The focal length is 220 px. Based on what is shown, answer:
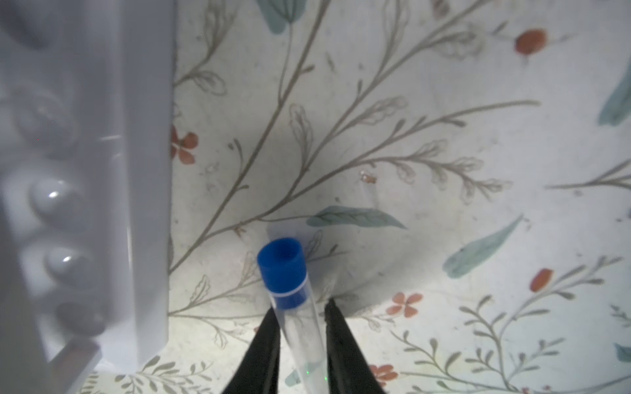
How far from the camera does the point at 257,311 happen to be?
9.5cm

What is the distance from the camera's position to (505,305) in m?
0.09

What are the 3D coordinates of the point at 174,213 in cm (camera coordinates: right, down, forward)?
(-4.5, 0.7, 7.7)

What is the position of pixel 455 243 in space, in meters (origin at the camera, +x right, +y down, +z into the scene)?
(0.056, 0.018, 0.082)

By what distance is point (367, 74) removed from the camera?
6.1 cm

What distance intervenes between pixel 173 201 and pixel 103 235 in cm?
2.0

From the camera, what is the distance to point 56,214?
2.49 inches

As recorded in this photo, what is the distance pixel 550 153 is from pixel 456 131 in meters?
0.03

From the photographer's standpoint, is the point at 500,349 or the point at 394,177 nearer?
the point at 394,177

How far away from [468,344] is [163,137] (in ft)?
0.49

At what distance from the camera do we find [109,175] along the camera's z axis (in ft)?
0.20

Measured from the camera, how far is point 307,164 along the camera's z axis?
0.07 m

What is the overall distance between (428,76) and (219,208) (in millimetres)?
74

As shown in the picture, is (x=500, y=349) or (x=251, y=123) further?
(x=500, y=349)

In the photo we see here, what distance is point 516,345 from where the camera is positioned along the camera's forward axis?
0.10 meters

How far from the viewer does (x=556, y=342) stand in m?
0.10
